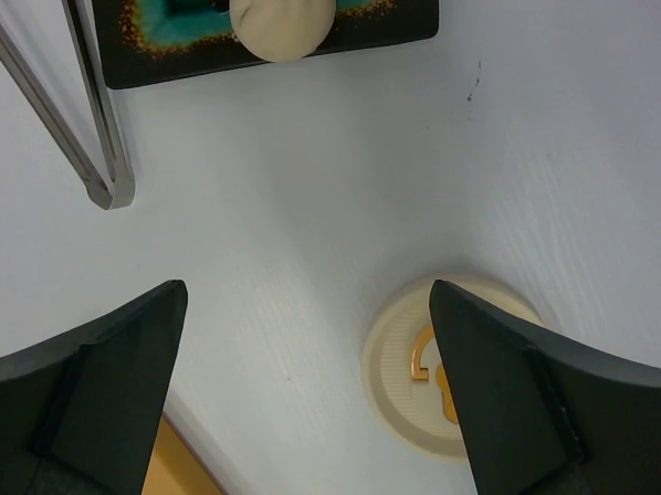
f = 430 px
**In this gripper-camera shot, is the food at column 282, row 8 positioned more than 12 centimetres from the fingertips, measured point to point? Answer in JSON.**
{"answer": true}

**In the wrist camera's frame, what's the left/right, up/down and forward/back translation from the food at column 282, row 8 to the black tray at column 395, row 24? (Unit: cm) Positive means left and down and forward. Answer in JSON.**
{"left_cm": -6.1, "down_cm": 0.0, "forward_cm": 1.7}

